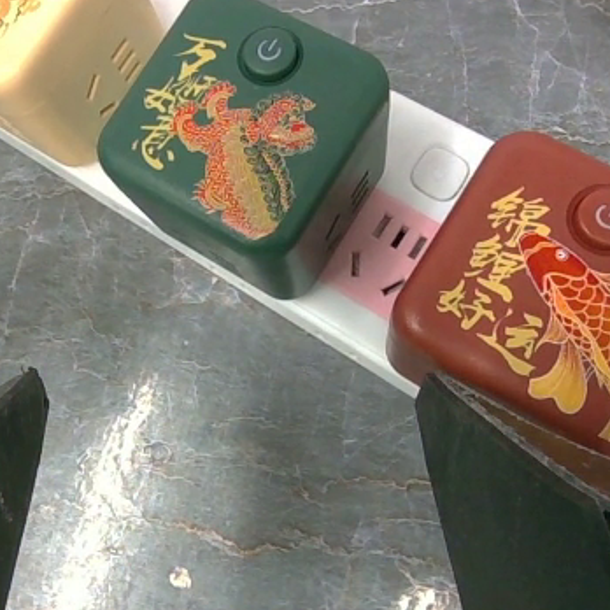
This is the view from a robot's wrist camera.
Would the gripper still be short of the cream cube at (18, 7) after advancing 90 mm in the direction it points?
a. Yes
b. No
b

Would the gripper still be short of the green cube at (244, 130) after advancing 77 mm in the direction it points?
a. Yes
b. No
b

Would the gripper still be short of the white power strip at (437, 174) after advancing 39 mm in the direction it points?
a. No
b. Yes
b

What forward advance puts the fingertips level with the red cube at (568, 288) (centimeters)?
0.6 cm

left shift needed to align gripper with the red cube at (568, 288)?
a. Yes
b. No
b

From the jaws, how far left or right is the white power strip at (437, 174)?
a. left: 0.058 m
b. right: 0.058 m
b

